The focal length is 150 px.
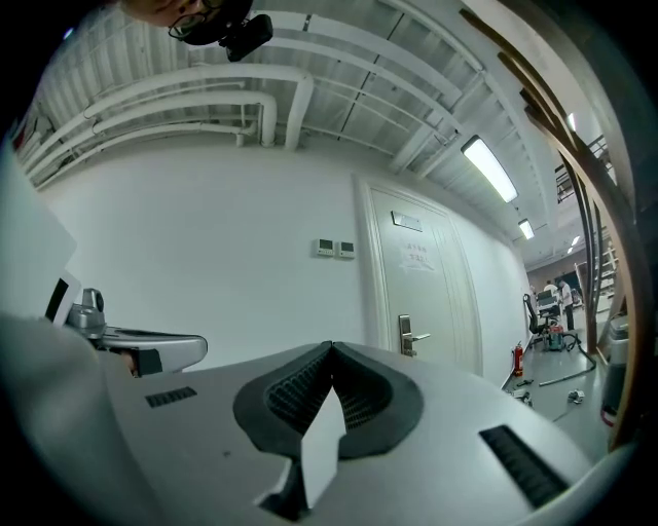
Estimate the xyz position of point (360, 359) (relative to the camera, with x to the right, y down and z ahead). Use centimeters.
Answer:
(1.6, 5.4, 7.9)

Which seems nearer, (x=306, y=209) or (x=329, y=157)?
(x=306, y=209)

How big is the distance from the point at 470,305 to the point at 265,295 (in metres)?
1.57

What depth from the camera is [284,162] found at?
0.87 meters

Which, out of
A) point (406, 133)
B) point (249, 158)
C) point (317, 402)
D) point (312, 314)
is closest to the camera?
point (317, 402)

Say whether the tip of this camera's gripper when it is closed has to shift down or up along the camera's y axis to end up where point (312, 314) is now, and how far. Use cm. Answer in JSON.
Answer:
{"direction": "down", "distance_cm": 16.7}

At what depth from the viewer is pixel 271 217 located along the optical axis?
72.3 centimetres

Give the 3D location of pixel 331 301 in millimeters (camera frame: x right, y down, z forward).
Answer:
(-1, 174, 686)

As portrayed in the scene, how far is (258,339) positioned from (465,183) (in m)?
2.63

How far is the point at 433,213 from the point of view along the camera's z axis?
49.66 inches

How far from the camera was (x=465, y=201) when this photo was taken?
183.6 centimetres

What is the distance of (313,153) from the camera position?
0.99 metres

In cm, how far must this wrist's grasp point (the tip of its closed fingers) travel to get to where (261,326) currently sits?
55.8

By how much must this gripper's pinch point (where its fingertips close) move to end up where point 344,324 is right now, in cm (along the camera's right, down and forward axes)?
(6.6, 22.3, 56.4)

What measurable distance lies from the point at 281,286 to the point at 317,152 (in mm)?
1000

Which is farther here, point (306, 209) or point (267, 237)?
point (306, 209)

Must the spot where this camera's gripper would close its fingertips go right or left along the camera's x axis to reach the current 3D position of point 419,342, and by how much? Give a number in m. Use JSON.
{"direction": "right", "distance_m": 0.520}

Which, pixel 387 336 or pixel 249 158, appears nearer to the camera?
pixel 387 336

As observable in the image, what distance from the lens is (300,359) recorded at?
0.08 metres

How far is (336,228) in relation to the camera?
0.83 m

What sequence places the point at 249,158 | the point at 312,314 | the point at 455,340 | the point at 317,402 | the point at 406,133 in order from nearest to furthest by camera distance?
the point at 317,402 → the point at 312,314 → the point at 249,158 → the point at 455,340 → the point at 406,133

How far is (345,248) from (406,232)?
531mm

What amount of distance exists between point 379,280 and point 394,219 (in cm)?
49.1

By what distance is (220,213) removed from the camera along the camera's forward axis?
0.64 m

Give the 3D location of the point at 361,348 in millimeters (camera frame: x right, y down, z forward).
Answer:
(19, 55, 92)

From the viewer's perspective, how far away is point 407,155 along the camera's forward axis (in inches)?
41.99

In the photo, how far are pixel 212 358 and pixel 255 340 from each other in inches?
7.34
